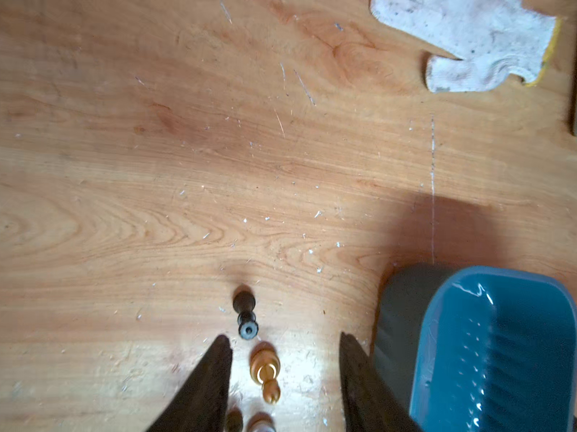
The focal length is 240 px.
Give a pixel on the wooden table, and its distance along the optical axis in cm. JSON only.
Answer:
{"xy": [119, 195], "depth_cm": 17.8}

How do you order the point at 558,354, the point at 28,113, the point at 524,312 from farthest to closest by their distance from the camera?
the point at 524,312
the point at 558,354
the point at 28,113

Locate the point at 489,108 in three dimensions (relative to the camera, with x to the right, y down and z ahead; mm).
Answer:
(218, -110, 266)

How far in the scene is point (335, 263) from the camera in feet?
0.739

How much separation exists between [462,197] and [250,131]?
8.95 inches

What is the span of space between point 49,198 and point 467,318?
386 millimetres

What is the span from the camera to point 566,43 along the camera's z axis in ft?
0.962

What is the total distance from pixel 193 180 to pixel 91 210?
7.4cm

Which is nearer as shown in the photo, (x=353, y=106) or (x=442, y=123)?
(x=353, y=106)

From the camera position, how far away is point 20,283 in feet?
0.537

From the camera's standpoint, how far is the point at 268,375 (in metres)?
0.193

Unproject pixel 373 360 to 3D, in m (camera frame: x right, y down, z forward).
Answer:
(0.077, 0.122, 0.225)

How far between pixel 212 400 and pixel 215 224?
0.137 m

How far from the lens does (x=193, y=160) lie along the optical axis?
0.191m

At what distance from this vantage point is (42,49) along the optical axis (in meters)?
0.163

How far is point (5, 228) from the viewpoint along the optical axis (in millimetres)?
161

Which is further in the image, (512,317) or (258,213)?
(512,317)

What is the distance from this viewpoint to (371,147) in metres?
0.231

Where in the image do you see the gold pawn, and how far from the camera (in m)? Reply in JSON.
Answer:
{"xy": [264, 372], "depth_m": 0.194}

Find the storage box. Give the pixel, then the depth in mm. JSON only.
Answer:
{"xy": [485, 347], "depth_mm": 268}
